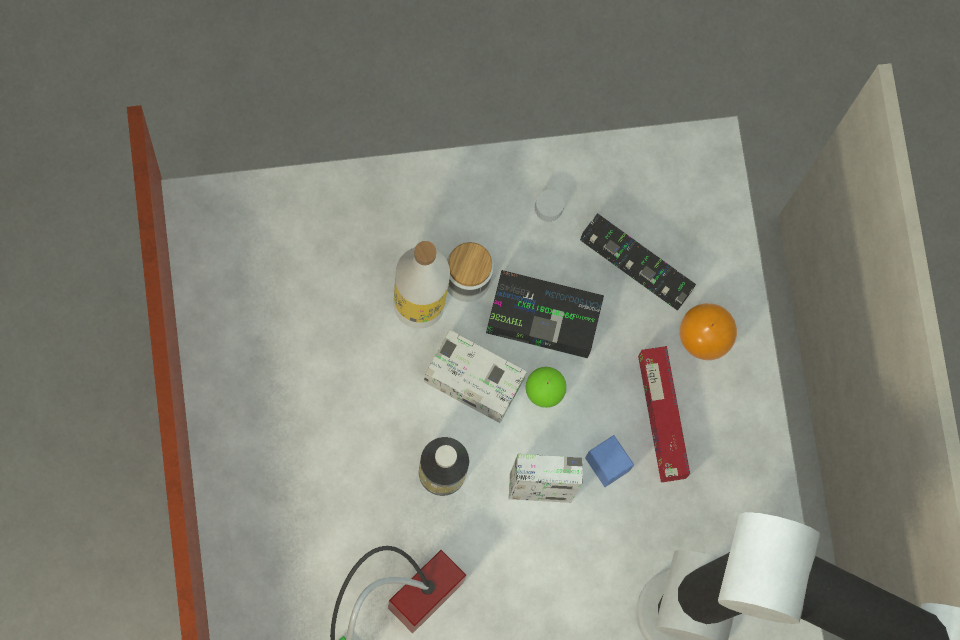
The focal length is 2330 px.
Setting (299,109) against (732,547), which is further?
(299,109)

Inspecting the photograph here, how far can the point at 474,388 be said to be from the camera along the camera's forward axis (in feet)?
10.964

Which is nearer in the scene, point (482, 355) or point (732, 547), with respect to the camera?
point (732, 547)

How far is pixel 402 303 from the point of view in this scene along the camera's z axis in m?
3.314

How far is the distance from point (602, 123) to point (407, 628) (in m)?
1.253

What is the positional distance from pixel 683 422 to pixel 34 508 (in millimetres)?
1240

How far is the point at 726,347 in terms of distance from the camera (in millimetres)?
3379

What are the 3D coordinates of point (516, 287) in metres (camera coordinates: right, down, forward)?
(0.053, -0.047, 3.390)

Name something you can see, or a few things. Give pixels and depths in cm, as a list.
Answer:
- bottle (443, 466): 323.6 cm
- block (609, 461): 332.9 cm

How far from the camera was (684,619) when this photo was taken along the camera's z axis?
310.7 centimetres

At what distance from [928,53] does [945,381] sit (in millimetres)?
1161

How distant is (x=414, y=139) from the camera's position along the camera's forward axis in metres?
4.203

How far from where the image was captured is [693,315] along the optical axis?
3380 mm

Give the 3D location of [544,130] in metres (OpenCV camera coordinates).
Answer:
(0.117, -0.344, 4.220)

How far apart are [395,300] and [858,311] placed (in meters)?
0.797

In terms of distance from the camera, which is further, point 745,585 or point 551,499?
point 551,499

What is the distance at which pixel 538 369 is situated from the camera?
3.375m

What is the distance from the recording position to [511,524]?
3363 mm
